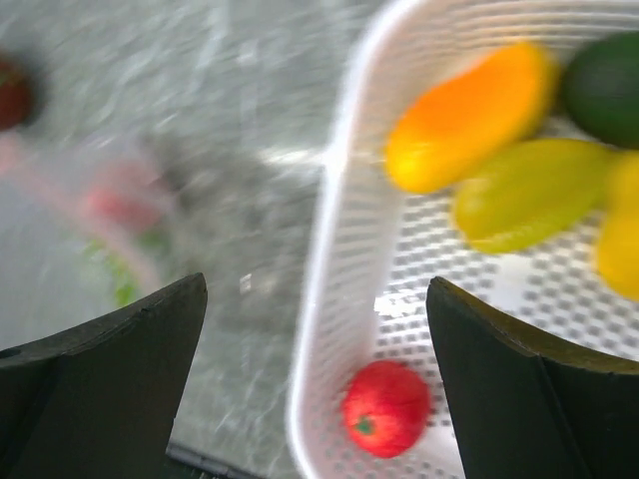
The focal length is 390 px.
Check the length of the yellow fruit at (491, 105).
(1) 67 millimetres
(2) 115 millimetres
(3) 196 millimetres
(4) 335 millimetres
(2) 115 millimetres
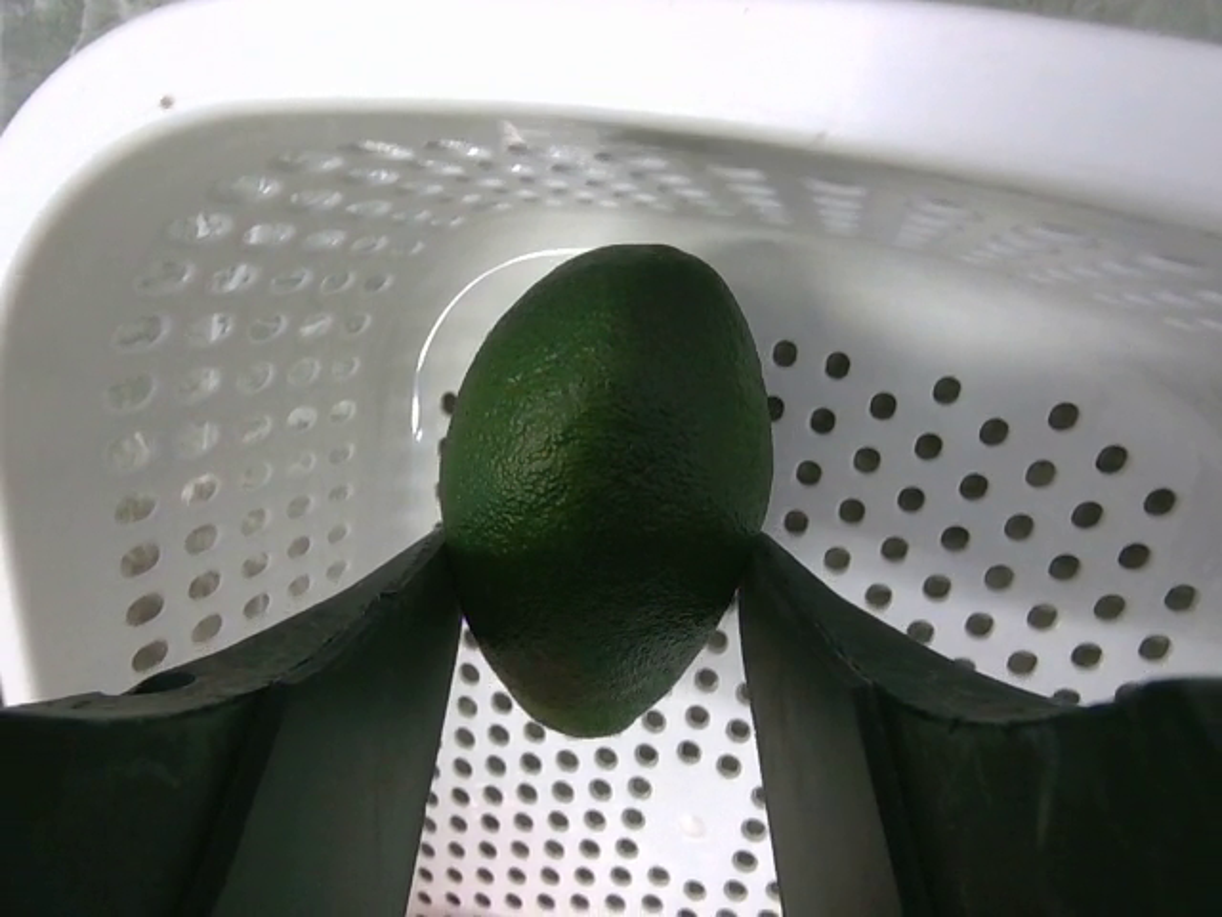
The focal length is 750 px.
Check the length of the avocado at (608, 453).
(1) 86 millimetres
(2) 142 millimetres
(1) 86 millimetres
